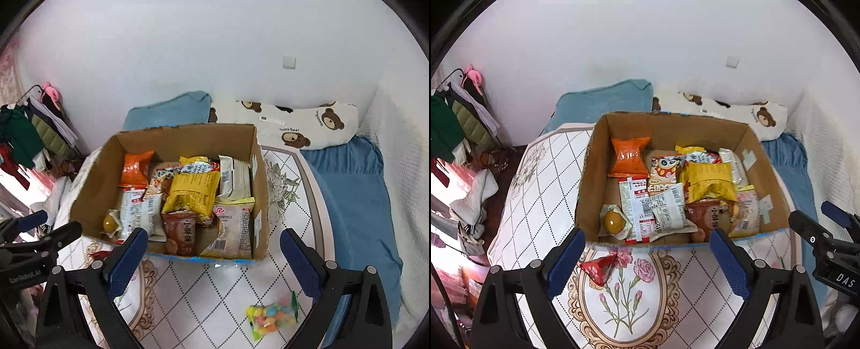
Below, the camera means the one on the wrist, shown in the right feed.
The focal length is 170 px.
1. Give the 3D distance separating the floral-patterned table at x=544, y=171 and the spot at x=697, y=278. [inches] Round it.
I get 15 inches.
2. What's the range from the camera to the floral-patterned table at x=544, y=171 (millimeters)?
About 332 millimeters from the camera.
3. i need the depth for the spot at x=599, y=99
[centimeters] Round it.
The spot at x=599, y=99 sits about 93 centimeters away.
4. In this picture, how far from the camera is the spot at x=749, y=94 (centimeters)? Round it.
82 centimeters, roughly.
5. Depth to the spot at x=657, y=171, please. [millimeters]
317 millimeters from the camera.
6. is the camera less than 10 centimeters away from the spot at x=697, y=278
Nope
